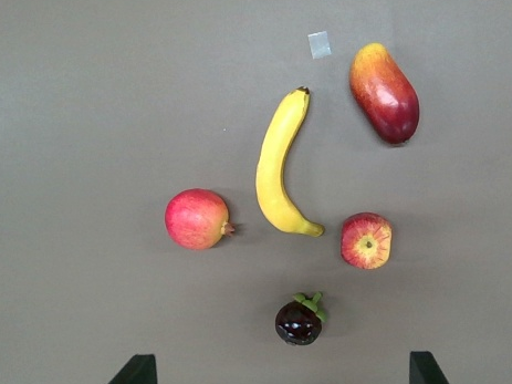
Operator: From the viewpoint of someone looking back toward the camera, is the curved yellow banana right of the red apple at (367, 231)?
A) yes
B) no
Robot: A)
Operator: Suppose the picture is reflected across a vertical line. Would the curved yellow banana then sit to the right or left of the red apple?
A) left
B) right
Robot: B)
